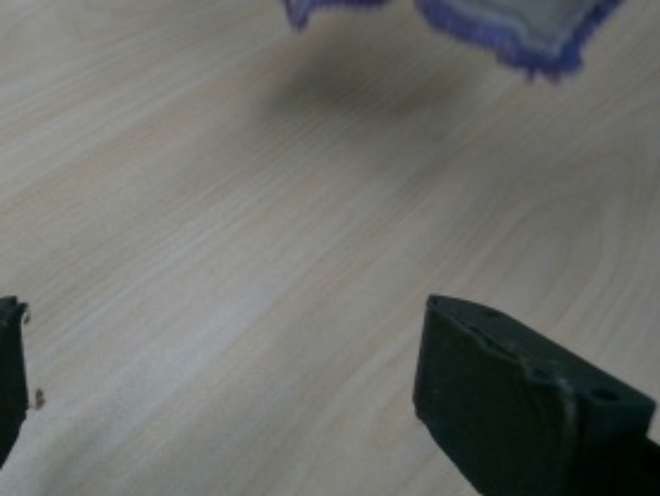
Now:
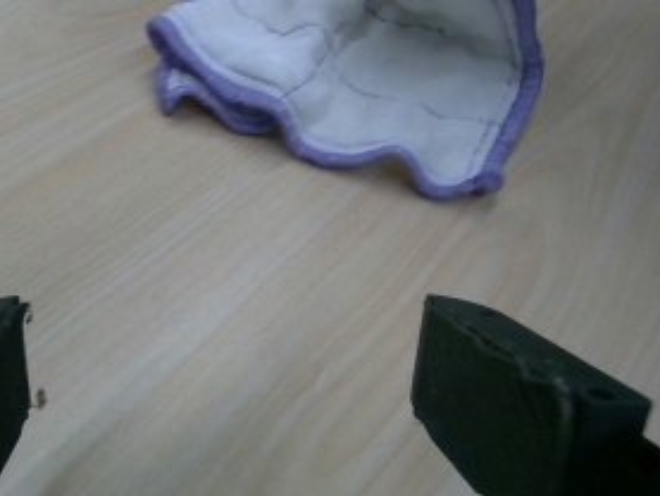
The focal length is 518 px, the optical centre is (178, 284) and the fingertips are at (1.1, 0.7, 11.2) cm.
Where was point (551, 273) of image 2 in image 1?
[612, 258]
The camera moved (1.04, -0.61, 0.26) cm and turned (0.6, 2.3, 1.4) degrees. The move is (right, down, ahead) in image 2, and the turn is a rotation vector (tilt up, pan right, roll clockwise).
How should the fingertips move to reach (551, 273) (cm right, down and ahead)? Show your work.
In image 1: (612, 258)
Lens distortion: small
With the camera's turn undone = (612, 258) rotated by (-0.6, -2.3, -1.4) degrees = (577, 254)
Parallax in x = 577 - 551 = 26 px
Pixels from centre = 577 - 178 = 399 px
Depth = (focal length × move right - pixels from centre × move ahead) / parallax = (518 × 1.04 - 399 × 0.26) / 26 = (538.72 - 103.74) / 26 = 434.98 / 26 = 16.7 cm
Right of the camera ≈ 12.2 cm
Down from the camera ≈ -0.4 cm
From the fingertips = (right, down, depth) - fingertips = (12.2, -0.4, 16.7) - (1.1, 0.7, 11.2) = (11.1, -1.1, 5.5) cm
Between the fingers? no
